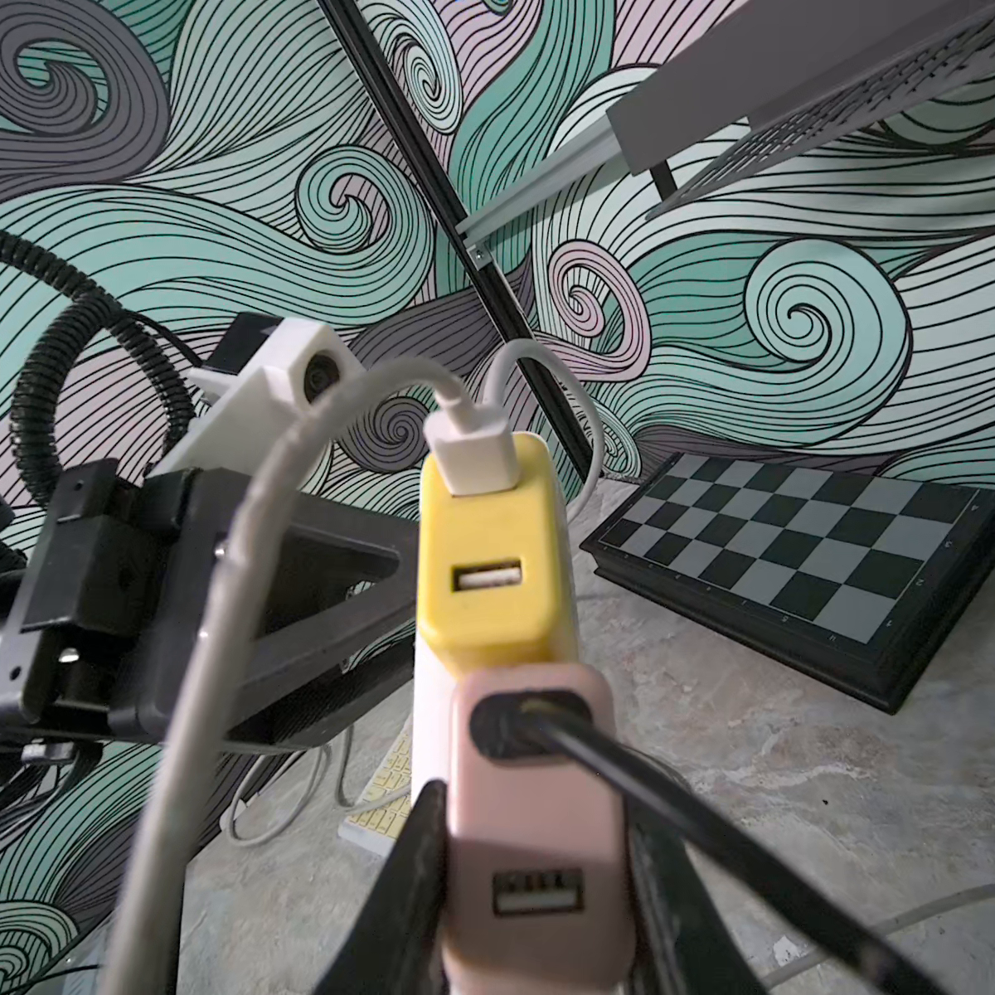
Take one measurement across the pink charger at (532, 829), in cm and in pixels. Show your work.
Real size ≈ 2.5 cm
Opposite edges: (448, 829), (624, 829)
Size in the image = 624 − 448 = 176 px
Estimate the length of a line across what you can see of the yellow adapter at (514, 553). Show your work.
Real size ≈ 2.6 cm
Opposite edges: (419, 562), (567, 548)
Size in the image = √((567 − 419)² + (562 − 548)²) = 149 px
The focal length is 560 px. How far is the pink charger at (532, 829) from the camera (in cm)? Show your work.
Distance from the camera = focal length × real size / size in the image = 560 × 2.5 / 176 = 8.0 cm
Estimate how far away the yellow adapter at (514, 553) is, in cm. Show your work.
Distance from the camera = focal length × real size / size in the image = 560 × 2.6 / 149 = 9.8 cm
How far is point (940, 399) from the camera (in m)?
0.432
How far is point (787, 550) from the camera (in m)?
0.481
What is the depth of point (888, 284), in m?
0.412
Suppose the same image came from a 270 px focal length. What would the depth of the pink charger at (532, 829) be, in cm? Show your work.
Distance from the camera = focal length × real size / size in the image = 270 × 2.5 / 176 = 3.8 cm
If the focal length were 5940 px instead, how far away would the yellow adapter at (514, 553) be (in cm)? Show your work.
Distance from the camera = focal length × real size / size in the image = 5940 × 2.6 / 149 = 103.7 cm
